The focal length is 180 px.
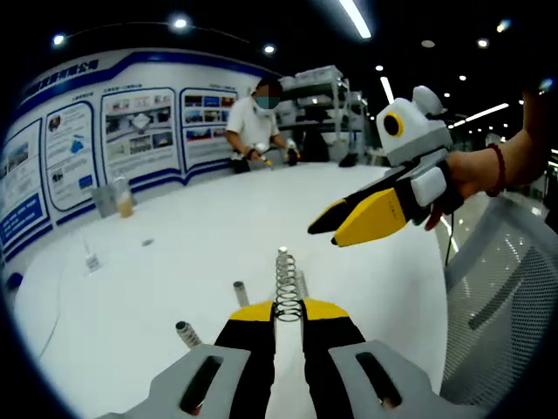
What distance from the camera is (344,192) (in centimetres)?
68.8

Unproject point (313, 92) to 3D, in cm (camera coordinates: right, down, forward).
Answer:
(44.4, -180.5, 229.5)

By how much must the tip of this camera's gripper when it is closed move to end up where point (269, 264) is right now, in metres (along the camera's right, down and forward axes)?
(-0.026, 0.027, 0.185)

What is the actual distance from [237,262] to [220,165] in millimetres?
2435

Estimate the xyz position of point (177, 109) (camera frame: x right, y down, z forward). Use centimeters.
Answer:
(-128.5, -126.1, 171.0)

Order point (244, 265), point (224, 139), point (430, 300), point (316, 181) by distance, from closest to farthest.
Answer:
point (430, 300), point (244, 265), point (316, 181), point (224, 139)

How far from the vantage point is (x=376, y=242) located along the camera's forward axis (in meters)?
0.336

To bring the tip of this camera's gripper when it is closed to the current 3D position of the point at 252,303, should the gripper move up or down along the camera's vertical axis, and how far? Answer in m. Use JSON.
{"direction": "down", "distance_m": 0.059}

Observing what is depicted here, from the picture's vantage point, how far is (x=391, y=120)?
0.148 metres

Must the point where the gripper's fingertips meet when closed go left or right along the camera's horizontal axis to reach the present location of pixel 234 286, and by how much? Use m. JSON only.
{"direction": "left", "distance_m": 0.053}

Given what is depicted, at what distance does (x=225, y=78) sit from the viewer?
6.895 ft

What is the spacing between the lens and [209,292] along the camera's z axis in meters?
0.236

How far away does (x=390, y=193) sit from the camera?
10.2 cm

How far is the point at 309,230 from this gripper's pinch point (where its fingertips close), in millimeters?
84

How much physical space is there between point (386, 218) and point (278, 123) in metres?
2.850

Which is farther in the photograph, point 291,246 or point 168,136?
point 168,136

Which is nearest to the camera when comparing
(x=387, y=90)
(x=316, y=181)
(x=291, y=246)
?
(x=291, y=246)

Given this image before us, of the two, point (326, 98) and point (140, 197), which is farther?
point (326, 98)

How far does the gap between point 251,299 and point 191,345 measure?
11.2 cm

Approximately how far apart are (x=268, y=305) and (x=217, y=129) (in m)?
2.654

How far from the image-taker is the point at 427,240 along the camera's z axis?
0.310 metres

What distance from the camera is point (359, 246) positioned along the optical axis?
328mm

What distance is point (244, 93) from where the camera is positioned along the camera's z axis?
245.4 centimetres

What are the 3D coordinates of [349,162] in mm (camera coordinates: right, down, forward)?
(528, -410, 1384)

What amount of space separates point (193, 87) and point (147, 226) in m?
2.222

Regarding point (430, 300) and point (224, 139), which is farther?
point (224, 139)

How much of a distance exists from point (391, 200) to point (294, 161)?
4.999 feet
